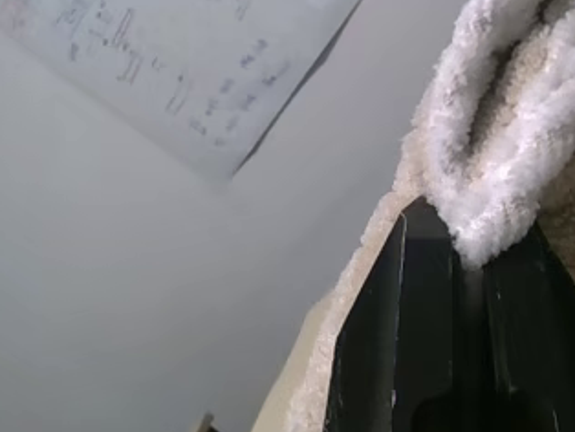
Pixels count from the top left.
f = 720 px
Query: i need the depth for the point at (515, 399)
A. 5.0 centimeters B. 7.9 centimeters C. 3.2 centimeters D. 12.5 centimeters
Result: B.
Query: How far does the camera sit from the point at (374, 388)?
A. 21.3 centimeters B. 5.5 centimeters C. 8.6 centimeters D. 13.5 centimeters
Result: C.
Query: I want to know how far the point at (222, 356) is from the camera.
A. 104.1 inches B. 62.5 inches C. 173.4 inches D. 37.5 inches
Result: B.
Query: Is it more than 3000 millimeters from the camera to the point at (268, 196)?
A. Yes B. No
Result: B.
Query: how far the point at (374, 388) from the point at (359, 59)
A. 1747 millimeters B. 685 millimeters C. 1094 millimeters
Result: C.
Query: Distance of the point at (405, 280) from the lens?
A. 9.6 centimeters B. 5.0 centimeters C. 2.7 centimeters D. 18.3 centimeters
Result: A.
